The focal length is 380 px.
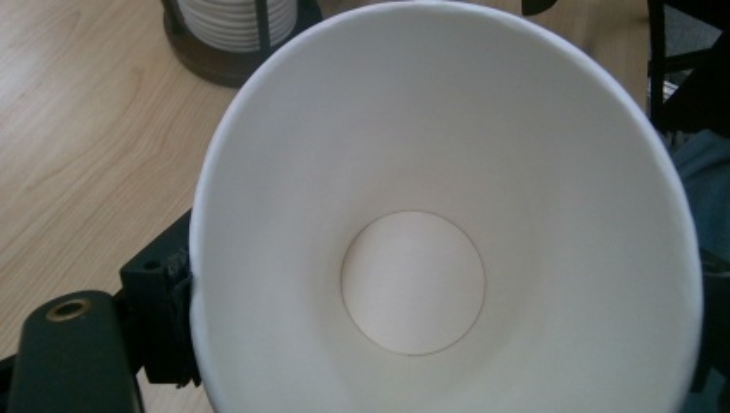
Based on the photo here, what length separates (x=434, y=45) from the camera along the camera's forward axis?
0.266 feet

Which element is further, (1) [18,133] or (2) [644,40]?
(2) [644,40]

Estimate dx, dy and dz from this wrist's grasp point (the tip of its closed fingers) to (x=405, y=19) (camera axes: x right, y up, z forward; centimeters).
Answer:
(-0.1, 4.6, -3.6)

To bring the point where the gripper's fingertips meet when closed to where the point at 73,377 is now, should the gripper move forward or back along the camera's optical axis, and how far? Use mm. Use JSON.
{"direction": "back", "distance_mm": 64}

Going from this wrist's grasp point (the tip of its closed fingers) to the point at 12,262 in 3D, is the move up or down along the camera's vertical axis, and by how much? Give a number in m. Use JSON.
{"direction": "down", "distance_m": 0.021}

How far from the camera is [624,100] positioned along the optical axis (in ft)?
0.218

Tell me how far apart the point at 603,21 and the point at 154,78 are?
0.374m

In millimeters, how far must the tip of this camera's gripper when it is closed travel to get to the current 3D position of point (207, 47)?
205

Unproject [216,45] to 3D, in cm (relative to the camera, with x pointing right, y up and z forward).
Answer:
(-9.7, 10.5, 24.1)

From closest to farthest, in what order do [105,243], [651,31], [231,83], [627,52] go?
1. [105,243]
2. [231,83]
3. [627,52]
4. [651,31]

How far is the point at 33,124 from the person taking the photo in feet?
0.719

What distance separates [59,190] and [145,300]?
19.6 centimetres

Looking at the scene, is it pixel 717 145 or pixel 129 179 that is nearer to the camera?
pixel 129 179

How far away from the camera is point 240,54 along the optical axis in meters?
0.245

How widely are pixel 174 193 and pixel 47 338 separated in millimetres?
173

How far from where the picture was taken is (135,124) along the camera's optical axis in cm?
22.8

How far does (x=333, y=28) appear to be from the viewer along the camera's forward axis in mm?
77

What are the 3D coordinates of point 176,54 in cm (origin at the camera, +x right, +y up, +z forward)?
(-12.4, 10.0, 24.4)

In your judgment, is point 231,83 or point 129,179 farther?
point 231,83

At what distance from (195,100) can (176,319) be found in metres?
0.211

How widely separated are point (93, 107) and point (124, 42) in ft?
0.182

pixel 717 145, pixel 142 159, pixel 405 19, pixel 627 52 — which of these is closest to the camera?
pixel 405 19

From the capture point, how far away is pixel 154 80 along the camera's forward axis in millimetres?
243

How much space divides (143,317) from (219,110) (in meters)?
0.202

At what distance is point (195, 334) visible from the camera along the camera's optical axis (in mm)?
66

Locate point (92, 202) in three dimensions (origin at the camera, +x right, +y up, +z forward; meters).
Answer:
(-0.151, 0.002, 0.205)

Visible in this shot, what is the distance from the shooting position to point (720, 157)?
0.285 m
